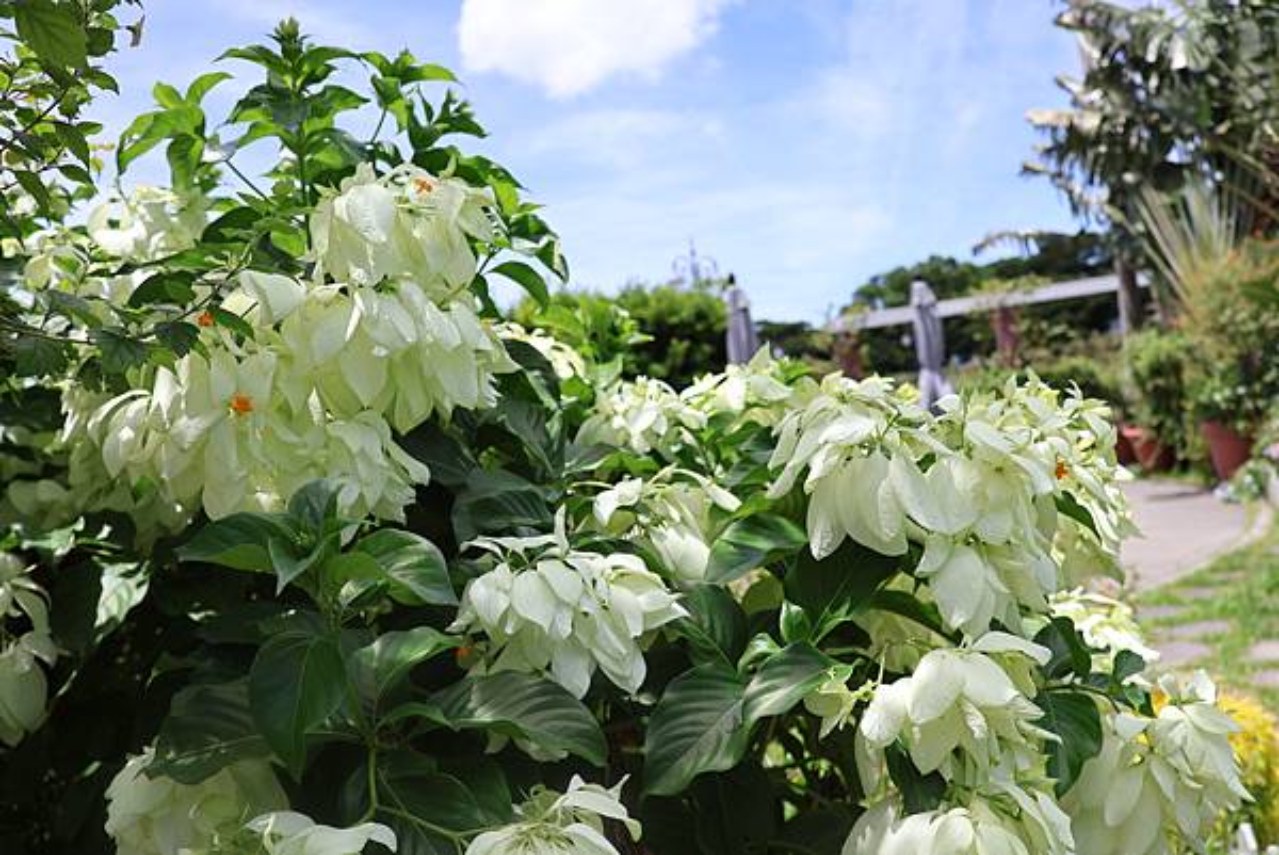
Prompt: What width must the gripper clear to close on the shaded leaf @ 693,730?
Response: 0.2 ft

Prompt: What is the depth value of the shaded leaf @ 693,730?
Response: 4.5 ft

